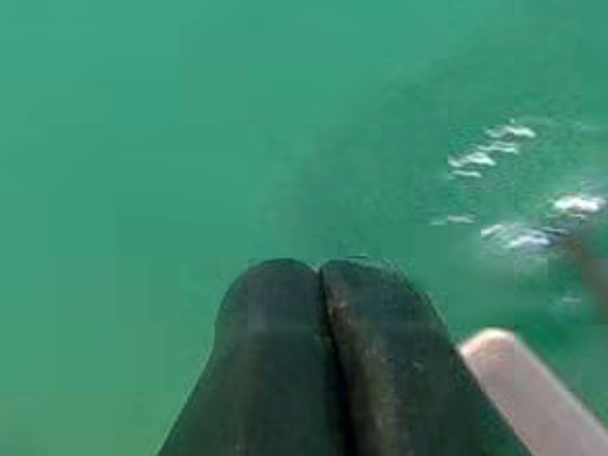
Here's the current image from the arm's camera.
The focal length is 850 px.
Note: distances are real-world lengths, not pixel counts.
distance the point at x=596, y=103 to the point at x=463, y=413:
60 millimeters
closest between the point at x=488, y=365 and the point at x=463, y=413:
the point at x=463, y=413
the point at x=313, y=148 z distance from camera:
109 millimeters
